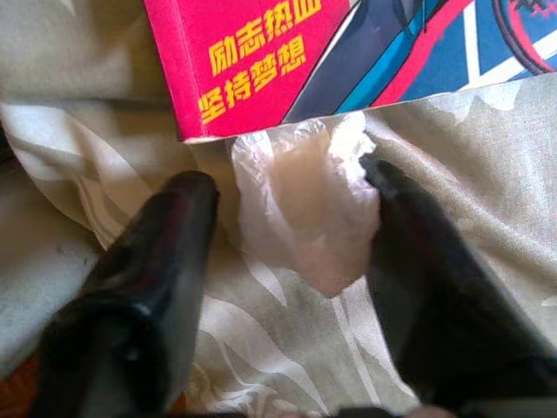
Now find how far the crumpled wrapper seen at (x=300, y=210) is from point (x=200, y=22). Approx. 45 millimetres
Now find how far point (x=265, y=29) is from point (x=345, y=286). Approx. 61 millimetres
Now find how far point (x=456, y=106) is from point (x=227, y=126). Approx. 65 millimetres
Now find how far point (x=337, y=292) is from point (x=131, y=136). Approx. 70 millimetres
